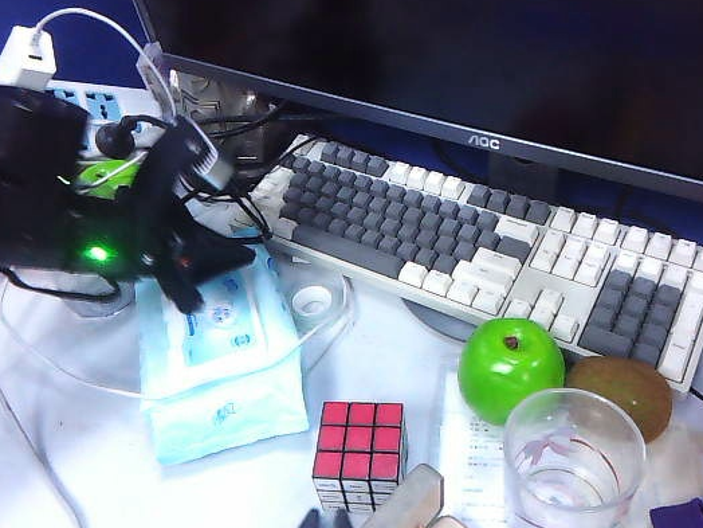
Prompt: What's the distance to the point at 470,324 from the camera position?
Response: 528 mm

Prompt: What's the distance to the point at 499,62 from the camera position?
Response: 379 mm

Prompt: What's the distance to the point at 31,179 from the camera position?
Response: 394 mm

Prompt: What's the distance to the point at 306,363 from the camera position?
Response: 528 mm

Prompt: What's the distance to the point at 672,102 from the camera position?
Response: 338 mm

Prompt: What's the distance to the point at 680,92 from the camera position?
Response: 331 mm

